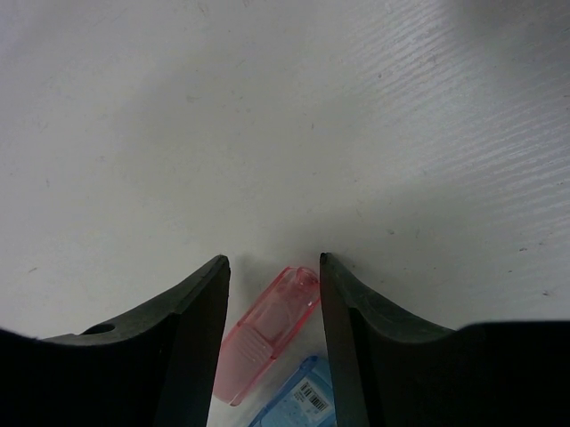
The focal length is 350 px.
Distance from the claw tips to the pink highlighter is estimated at 4.2 cm.
